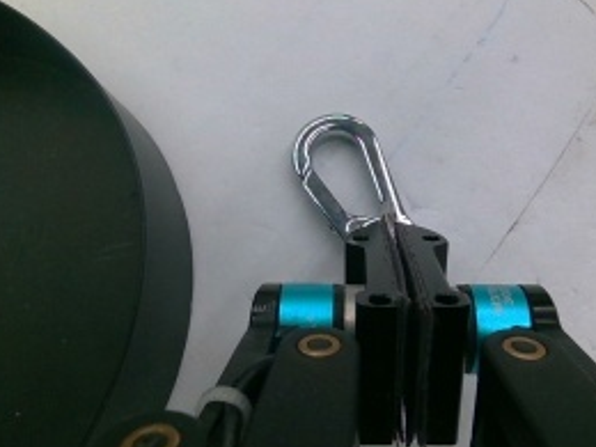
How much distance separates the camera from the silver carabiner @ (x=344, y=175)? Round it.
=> Roughly 13 centimetres from the viewpoint.
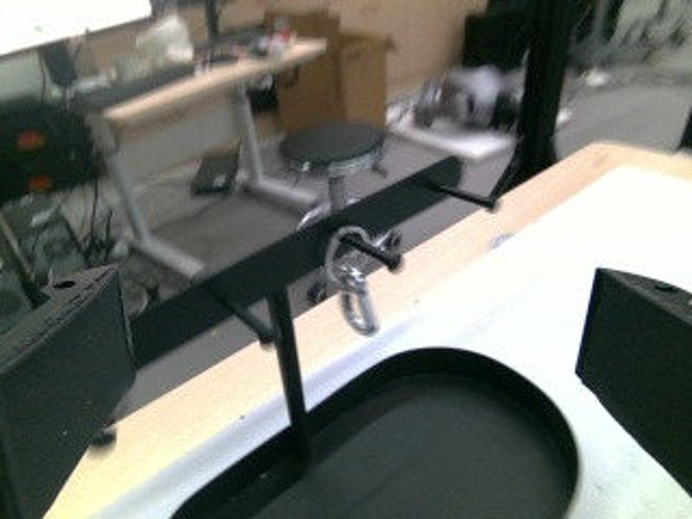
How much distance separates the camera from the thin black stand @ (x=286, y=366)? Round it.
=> Roughly 26 centimetres from the viewpoint.
